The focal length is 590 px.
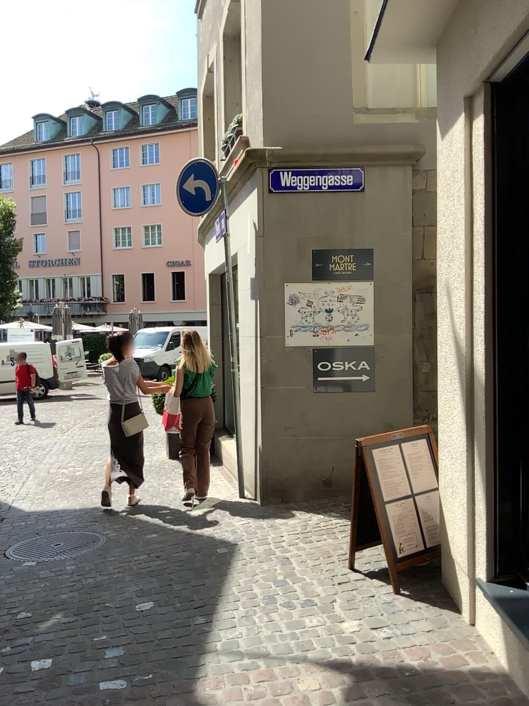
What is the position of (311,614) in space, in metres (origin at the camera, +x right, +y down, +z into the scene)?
(0.23, 1.34, 2.98)

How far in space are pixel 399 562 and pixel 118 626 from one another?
1.58m

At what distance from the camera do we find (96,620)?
10.1 feet

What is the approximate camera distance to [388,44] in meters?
3.26

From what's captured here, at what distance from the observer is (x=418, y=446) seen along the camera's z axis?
3500 millimetres

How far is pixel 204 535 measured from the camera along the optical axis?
4.38 meters

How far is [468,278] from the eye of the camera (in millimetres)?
2787

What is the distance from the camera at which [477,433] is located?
8.85 ft

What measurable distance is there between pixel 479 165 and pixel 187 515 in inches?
140

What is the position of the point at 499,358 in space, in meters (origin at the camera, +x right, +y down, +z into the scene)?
(1.02, 0.03, 2.55)

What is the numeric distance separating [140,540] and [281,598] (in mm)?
1519

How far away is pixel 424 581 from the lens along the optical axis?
10.7 feet

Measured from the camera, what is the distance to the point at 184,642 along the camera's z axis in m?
2.79

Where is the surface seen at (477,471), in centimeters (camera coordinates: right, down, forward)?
(98, 56, 271)

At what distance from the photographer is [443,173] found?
9.91ft

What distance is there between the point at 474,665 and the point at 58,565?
268 centimetres

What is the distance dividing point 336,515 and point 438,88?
326 centimetres
